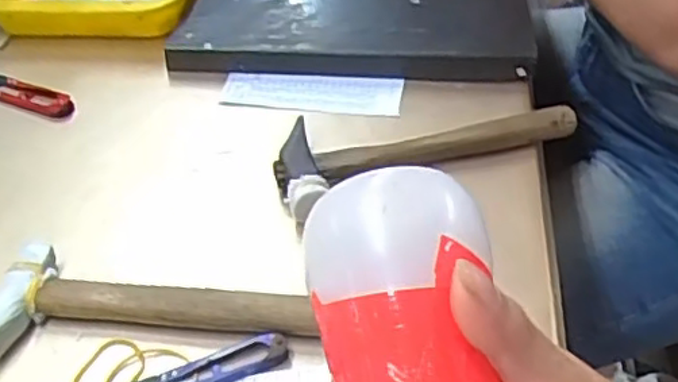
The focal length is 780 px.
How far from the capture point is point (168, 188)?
54.9cm

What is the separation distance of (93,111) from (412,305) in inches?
17.14

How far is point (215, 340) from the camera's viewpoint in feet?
1.412

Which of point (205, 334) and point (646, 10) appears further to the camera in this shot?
point (646, 10)

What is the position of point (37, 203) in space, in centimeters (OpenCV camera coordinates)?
(-20.9, 0.8, 53.3)

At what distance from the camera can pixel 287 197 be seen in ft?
1.677

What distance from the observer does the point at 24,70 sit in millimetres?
651

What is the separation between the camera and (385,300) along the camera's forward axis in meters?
0.247

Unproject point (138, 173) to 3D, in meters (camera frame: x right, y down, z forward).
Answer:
(-0.145, -0.013, 0.558)

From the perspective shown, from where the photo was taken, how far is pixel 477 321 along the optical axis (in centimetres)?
24.2

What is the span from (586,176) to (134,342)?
1.492 feet

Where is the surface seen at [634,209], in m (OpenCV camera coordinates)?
(0.249, 0.016, 0.667)

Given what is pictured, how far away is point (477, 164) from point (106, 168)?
26.6 cm

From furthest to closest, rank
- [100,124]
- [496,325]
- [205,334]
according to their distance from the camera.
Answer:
1. [100,124]
2. [205,334]
3. [496,325]

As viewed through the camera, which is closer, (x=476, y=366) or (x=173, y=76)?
(x=476, y=366)

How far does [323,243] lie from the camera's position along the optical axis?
0.275 metres

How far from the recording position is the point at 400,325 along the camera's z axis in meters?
0.243

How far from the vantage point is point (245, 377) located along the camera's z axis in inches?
16.32

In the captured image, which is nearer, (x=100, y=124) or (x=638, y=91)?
(x=100, y=124)

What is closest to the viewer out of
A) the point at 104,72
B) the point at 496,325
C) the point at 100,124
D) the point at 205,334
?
the point at 496,325

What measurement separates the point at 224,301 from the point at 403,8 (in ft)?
1.103

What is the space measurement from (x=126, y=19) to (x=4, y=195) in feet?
0.658

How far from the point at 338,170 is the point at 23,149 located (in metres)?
0.239
